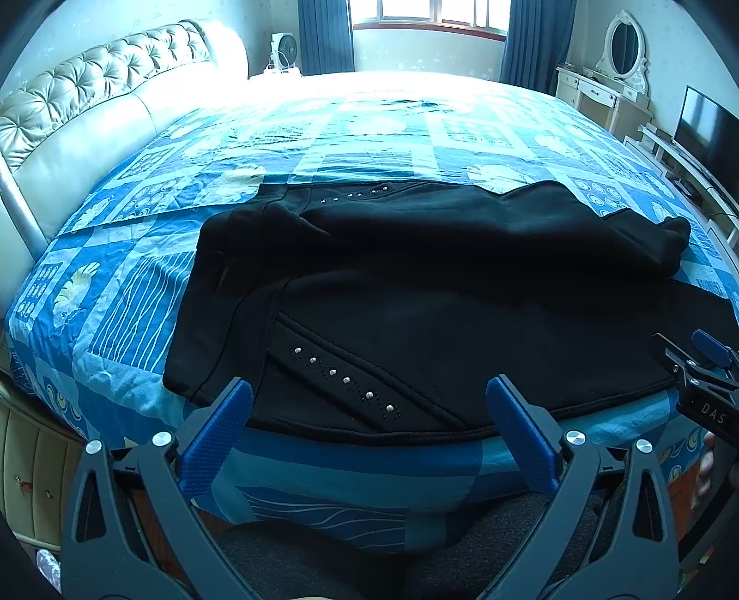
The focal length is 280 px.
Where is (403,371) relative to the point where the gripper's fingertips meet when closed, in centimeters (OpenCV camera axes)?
(2.3, 1.5, 5.5)

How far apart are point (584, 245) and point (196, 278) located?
0.399 m

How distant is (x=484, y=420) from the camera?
16.5cm

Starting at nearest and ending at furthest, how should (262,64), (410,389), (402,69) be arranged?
(410,389), (262,64), (402,69)

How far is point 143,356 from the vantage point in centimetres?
20.8

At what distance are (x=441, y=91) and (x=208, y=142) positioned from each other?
0.785 meters

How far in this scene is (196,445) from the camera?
65mm

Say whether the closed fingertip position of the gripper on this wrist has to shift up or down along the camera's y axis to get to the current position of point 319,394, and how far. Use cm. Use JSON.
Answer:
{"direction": "down", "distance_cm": 3.0}

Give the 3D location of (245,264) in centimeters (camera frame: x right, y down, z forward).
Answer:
(-11.7, -3.1, 25.0)

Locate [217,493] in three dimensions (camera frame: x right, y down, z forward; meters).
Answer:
(-0.133, 0.172, 0.178)

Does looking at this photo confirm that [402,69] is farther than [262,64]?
Yes

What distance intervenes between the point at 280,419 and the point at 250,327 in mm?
81

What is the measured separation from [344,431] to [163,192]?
1.815 feet

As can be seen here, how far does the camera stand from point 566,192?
27.4 centimetres

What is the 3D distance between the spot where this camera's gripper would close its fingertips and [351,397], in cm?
5.4

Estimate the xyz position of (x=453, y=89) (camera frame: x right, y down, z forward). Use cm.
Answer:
(32.6, -80.8, 85.1)

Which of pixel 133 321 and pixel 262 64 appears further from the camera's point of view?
pixel 262 64

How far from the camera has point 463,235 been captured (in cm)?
23.8

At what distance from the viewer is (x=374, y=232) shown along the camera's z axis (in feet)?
0.809

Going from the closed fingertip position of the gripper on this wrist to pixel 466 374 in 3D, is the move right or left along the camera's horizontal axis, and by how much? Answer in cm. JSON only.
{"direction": "right", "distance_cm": 6.8}

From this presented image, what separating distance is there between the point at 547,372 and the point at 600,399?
6.0 cm

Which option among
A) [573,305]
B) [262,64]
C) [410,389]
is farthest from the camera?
[262,64]

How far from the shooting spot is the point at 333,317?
0.215m

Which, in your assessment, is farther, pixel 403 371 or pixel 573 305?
pixel 573 305

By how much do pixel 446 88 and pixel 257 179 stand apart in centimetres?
91.0

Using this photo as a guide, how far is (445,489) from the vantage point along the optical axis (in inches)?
6.32

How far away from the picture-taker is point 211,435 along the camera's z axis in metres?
0.073
